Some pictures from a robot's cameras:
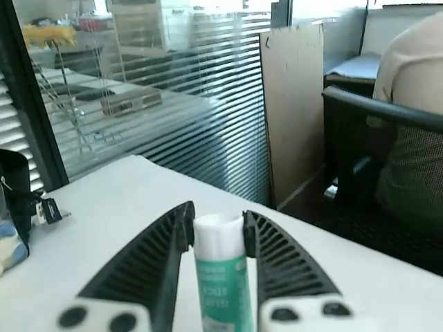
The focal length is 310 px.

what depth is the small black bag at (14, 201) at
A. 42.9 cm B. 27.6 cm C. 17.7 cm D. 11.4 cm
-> A
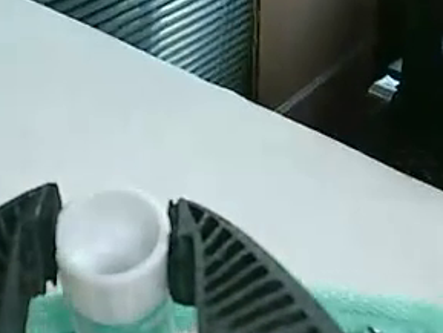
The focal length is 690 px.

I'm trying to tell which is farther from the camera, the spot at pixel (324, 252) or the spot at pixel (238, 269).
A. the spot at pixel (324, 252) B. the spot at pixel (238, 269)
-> A
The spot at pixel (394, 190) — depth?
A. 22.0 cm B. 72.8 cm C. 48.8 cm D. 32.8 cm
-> C
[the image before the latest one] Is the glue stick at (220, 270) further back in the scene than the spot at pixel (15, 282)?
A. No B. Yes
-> A
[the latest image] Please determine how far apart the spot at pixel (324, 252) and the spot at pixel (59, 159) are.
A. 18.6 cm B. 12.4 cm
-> A
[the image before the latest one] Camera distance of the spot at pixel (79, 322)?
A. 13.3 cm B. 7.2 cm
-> B
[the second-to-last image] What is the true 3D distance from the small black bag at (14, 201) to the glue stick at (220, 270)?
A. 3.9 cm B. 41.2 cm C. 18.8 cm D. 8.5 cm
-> B
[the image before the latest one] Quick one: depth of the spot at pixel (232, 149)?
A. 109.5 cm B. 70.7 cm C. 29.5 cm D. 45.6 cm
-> A
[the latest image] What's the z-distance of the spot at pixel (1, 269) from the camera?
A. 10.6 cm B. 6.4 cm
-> A
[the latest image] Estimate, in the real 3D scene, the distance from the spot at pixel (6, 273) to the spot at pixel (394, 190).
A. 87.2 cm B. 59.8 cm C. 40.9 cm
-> C
